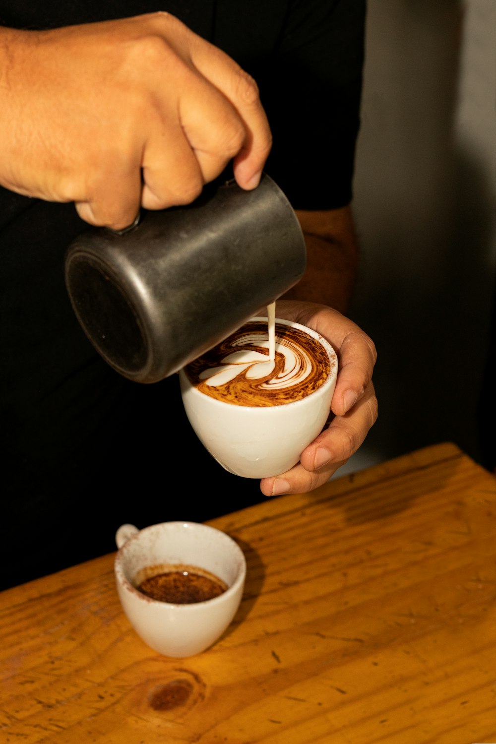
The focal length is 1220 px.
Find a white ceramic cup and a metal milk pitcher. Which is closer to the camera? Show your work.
White ceramic cup: at (259, 425), depth ≈ 67.3 cm
Metal milk pitcher: at (183, 276), depth ≈ 58.8 cm
Compare the depths: 58.8 < 67.3
Closer to the camera: metal milk pitcher
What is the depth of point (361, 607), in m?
0.77
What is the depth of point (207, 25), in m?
0.89
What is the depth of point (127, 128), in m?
0.56
